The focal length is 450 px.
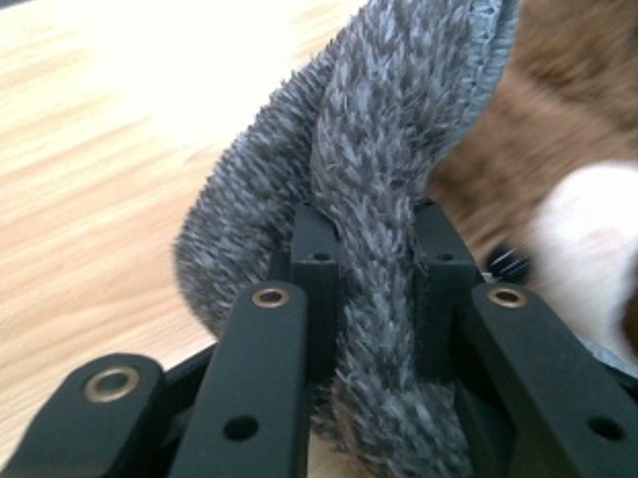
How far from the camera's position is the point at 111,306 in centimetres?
21.2

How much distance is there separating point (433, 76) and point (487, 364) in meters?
0.06

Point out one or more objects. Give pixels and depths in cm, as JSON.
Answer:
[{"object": "cloth", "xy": [384, 177], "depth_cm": 9.4}]

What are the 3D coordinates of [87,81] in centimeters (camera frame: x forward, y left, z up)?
(29.4, 15.0, 10.3)

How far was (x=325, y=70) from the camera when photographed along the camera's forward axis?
0.11 metres

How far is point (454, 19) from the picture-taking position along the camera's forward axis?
3.74 inches

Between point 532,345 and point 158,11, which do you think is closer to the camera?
point 532,345

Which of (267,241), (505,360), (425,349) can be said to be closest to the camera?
(505,360)

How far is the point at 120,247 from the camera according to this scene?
229mm

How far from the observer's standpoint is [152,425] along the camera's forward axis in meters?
0.06

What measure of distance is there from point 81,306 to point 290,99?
0.16 m

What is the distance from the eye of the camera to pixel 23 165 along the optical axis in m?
0.26

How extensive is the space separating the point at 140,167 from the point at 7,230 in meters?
0.07

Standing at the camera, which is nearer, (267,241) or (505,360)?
(505,360)

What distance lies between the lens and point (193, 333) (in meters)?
0.20

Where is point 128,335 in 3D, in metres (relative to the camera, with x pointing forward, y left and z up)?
(0.205, 0.086, -0.044)

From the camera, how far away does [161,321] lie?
0.21m

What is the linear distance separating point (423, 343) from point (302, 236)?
0.03 metres
